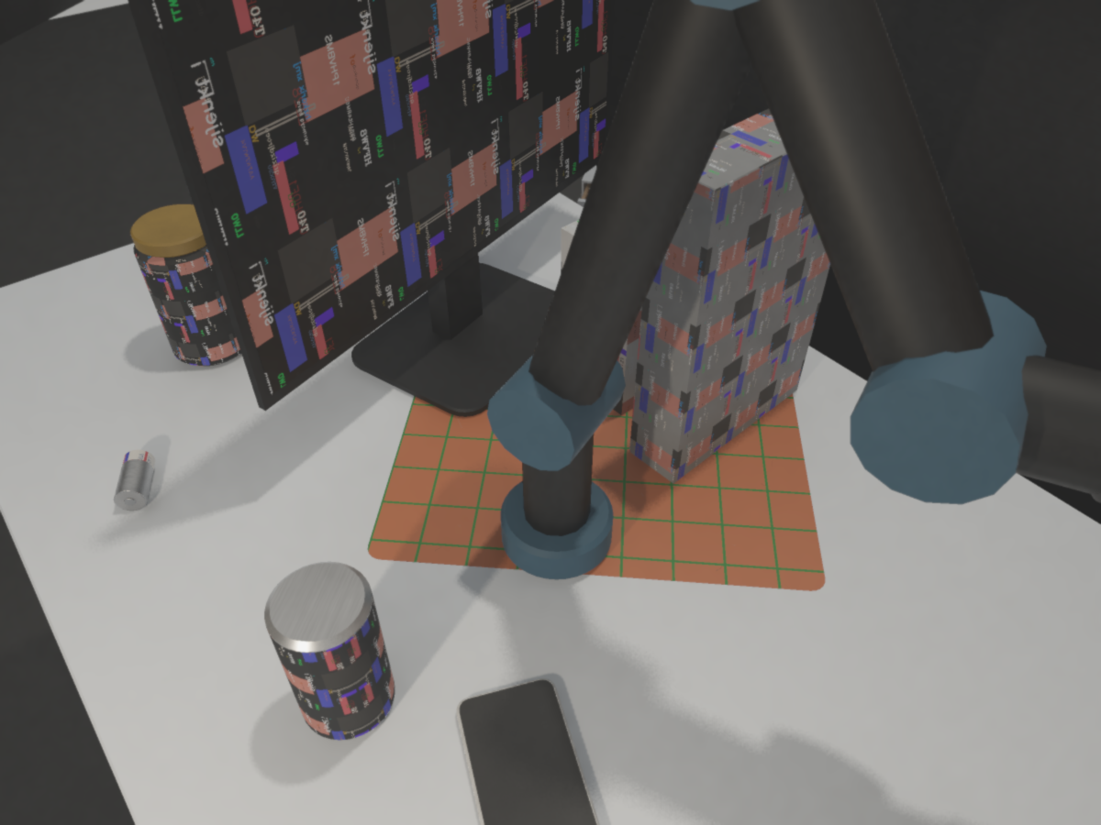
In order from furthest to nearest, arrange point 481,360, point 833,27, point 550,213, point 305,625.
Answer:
point 550,213, point 481,360, point 305,625, point 833,27

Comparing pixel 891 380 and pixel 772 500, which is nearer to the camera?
pixel 891 380

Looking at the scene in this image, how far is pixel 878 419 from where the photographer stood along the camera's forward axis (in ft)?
1.251

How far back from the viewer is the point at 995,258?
1.001 meters

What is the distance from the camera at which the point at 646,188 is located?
1.428ft

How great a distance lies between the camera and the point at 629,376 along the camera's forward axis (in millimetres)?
797

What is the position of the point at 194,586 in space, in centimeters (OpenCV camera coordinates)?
(-28.5, 13.9, 68.3)

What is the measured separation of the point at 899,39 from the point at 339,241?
704 millimetres

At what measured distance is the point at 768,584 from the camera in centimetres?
68.3

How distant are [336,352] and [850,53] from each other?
0.506 m

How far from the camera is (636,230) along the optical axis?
0.456m

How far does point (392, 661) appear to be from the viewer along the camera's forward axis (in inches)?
24.94

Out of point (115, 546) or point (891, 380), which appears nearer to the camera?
point (891, 380)

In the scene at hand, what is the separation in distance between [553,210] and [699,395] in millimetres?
491

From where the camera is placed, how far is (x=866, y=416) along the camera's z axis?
0.384 metres

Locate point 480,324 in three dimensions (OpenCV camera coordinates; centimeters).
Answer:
(-7.5, -9.4, 91.6)

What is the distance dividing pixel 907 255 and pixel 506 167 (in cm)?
54.9
